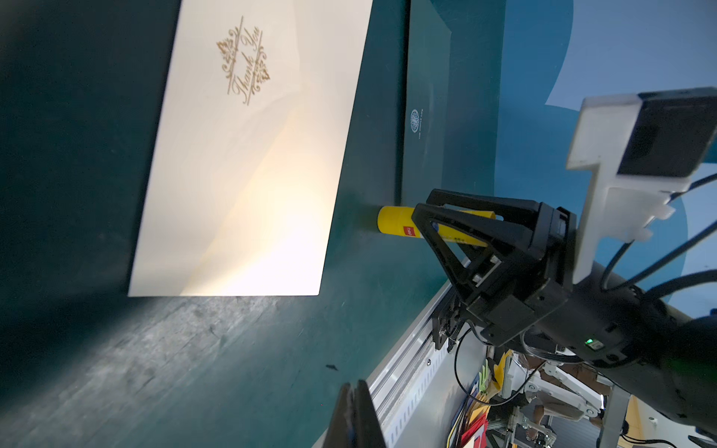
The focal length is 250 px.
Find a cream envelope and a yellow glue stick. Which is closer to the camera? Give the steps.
Cream envelope: at (265, 66), depth ≈ 13.2 cm
Yellow glue stick: at (394, 217), depth ≈ 22.7 cm
Comparison: 13.2 < 22.7
Closer to the camera: cream envelope
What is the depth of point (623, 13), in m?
0.406
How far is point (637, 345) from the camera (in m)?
0.161
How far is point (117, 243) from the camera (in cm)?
9.9
